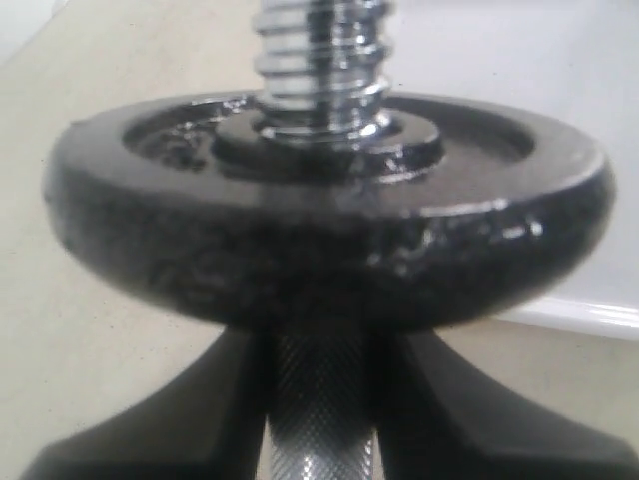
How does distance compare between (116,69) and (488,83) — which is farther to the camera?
(116,69)

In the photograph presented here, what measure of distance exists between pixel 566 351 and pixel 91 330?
28.6cm

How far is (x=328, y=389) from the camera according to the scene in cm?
10.4

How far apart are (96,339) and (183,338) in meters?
0.064

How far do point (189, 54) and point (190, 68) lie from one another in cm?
2.2

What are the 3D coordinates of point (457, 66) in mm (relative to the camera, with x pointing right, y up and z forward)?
(106, 114, 372)

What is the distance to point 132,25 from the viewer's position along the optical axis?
520 millimetres

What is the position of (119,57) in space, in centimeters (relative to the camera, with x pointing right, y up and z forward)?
(-19.8, 16.0, 49.4)

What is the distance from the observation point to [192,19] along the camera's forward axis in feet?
1.634

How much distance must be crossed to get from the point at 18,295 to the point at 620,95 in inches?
17.20

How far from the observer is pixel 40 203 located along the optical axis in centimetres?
41.1

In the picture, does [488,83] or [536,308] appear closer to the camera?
[536,308]

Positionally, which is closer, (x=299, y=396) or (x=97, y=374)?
(x=299, y=396)

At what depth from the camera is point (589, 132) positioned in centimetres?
31.1

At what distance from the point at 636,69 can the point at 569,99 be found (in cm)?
4.6

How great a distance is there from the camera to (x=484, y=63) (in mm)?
365

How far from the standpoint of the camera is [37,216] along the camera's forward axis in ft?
1.324

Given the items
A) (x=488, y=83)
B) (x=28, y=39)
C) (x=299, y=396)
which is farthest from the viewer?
(x=28, y=39)

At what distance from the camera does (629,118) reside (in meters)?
0.308

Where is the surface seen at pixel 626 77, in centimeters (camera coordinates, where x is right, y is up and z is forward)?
(20.2, 9.2, 32.4)

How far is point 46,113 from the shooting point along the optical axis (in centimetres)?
47.6

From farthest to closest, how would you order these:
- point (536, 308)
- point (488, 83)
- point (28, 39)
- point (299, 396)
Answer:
point (28, 39)
point (488, 83)
point (536, 308)
point (299, 396)

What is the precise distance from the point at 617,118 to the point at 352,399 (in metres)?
0.291
